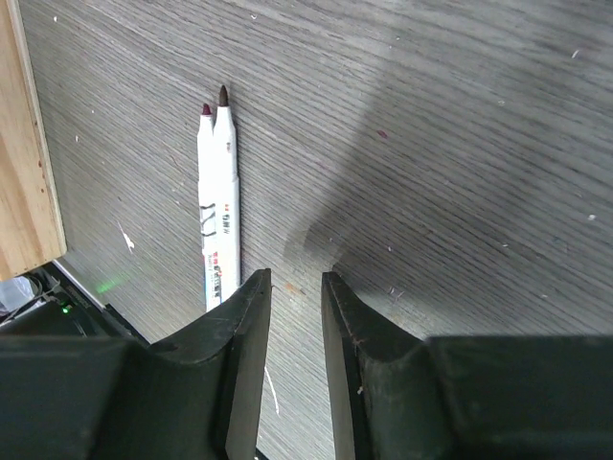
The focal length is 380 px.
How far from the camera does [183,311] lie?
24.2cm

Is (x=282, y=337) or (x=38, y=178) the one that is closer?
(x=282, y=337)

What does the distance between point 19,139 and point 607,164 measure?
299 millimetres

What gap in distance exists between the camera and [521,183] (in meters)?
0.096

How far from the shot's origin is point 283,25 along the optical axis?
0.116 meters

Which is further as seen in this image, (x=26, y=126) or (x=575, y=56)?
(x=26, y=126)

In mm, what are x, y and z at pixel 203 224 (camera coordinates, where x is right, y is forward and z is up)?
(-43, 167, 4)

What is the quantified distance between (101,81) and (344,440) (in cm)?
19.5

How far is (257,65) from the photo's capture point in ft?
0.420

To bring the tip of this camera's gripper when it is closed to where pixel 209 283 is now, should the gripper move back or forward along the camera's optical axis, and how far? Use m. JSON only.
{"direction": "forward", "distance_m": 0.033}

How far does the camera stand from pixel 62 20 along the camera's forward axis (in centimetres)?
18.4

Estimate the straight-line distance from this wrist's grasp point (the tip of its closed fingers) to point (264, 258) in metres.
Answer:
0.026

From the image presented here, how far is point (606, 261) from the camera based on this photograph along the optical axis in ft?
0.301

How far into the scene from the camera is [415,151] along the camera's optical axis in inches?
4.27

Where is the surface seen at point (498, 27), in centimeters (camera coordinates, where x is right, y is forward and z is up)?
(4.5, 8.5, 4.7)

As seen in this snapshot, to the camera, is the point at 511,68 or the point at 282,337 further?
the point at 282,337

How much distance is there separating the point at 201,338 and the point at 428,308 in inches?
3.20

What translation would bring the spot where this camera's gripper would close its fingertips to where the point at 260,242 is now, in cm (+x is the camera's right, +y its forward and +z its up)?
(-1.6, 1.7, 1.4)

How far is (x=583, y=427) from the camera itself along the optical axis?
3.0cm

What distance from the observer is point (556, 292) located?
10.2 cm

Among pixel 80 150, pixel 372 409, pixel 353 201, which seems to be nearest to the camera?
pixel 372 409

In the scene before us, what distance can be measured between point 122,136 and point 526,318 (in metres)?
0.198

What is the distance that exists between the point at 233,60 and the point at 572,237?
0.118 metres

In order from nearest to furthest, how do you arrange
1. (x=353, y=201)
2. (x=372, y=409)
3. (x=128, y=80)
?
(x=372, y=409) < (x=353, y=201) < (x=128, y=80)

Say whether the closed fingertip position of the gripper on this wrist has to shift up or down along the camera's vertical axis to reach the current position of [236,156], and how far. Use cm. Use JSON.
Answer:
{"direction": "up", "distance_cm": 4.9}

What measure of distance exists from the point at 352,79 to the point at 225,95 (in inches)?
2.04

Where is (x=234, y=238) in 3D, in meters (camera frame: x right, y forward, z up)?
(-0.030, 0.170, -0.002)
